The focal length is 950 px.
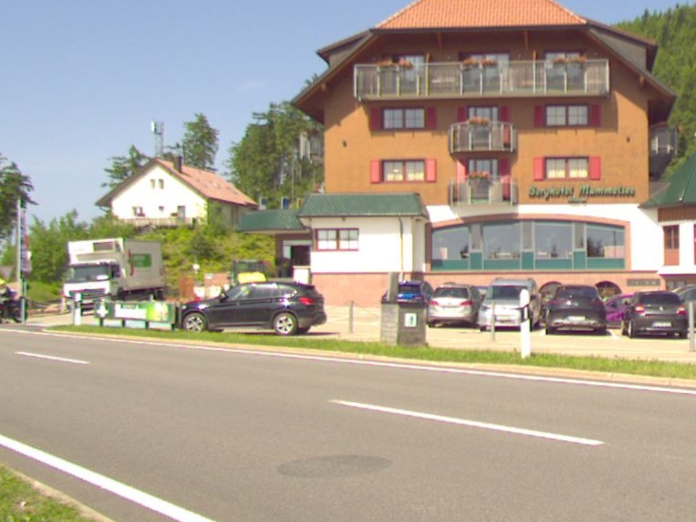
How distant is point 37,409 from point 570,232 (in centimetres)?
4263

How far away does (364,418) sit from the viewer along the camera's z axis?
10053 mm

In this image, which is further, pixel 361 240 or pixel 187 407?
pixel 361 240

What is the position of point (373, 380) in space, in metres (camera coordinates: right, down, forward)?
(0.41, 1.71, 14.16)

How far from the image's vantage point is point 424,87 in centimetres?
5168

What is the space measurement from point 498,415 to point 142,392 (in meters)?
5.54

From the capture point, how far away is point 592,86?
49.3 meters

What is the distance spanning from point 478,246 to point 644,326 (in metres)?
26.7

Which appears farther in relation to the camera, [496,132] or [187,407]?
[496,132]

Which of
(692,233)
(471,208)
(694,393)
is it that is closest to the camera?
(694,393)

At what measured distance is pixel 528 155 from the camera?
51731 mm

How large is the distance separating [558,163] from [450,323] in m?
21.2

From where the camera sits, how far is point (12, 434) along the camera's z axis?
9855 mm

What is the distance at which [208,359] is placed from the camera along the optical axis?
65.5 feet

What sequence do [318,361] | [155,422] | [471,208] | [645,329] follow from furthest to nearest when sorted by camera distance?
[471,208] > [645,329] > [318,361] > [155,422]

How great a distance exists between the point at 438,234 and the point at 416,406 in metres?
42.6

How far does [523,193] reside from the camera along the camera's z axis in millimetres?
51673

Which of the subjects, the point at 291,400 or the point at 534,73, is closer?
the point at 291,400

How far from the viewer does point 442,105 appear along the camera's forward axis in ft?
174

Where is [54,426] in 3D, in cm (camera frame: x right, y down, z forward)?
(-285, 161, 1026)

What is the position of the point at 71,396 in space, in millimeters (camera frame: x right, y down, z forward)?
(-3503, 1717, 13366)

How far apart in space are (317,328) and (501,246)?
25361 millimetres

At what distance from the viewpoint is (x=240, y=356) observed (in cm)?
2099
